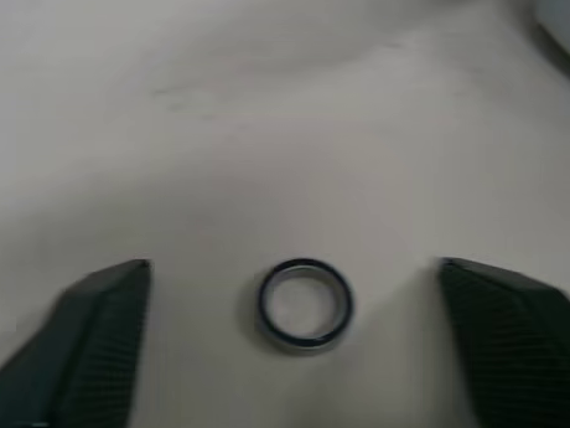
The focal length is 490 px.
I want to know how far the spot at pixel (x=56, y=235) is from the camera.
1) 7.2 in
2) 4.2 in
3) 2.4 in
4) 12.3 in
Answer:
2
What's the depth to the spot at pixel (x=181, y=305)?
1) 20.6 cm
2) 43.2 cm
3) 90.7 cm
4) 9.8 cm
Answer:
4
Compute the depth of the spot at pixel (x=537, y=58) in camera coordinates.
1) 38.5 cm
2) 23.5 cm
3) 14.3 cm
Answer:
3
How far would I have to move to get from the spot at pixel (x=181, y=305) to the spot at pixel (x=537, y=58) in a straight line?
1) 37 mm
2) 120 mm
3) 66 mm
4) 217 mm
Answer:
2
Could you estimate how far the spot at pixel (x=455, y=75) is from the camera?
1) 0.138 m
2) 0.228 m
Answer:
1
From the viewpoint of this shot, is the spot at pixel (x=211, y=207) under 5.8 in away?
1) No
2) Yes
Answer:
2
